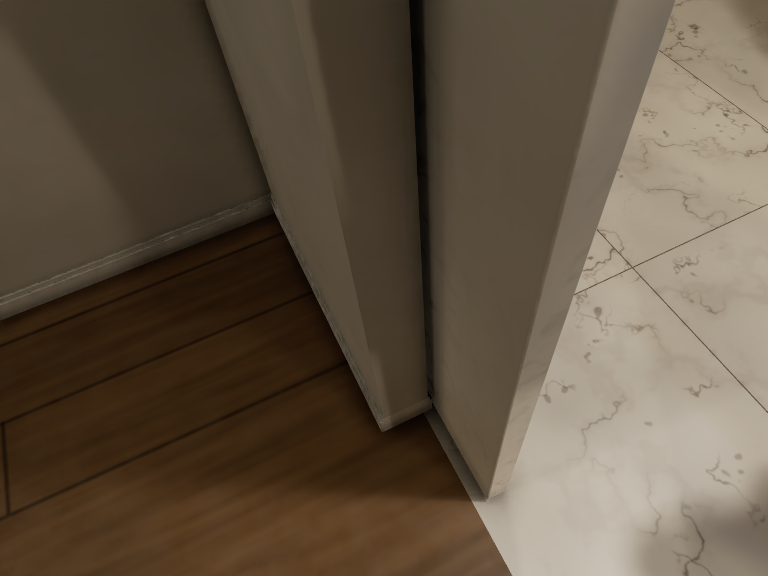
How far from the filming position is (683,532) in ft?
2.33

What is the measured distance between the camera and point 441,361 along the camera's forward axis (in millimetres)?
664

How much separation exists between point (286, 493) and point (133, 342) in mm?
375

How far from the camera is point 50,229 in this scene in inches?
35.51

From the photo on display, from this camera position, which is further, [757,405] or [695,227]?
[695,227]

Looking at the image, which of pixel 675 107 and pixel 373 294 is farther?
pixel 675 107

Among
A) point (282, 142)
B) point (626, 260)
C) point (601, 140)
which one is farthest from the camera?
point (626, 260)

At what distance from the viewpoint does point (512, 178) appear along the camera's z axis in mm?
318

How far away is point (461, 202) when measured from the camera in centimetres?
40.4

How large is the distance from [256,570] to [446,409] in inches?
12.50

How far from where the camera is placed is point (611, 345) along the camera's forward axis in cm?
86.2

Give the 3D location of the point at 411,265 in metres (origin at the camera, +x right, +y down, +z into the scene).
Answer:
(0.026, -0.021, 0.531)

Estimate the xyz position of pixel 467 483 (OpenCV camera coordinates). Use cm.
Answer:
(11.2, 26.3, 76.4)

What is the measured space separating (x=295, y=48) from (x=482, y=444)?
46.9 cm

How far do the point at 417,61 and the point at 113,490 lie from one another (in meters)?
0.73

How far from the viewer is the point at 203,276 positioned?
1.00 m

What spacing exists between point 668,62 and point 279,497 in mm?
1178

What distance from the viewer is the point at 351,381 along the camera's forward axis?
864 mm

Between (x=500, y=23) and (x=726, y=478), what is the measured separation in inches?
28.30

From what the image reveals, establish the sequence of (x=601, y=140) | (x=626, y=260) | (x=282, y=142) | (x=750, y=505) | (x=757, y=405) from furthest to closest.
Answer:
(x=626, y=260) → (x=757, y=405) → (x=750, y=505) → (x=282, y=142) → (x=601, y=140)

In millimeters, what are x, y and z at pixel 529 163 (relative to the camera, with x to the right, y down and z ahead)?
(75, -64, 294)

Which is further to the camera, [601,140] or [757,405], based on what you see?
[757,405]

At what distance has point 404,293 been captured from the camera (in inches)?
22.14
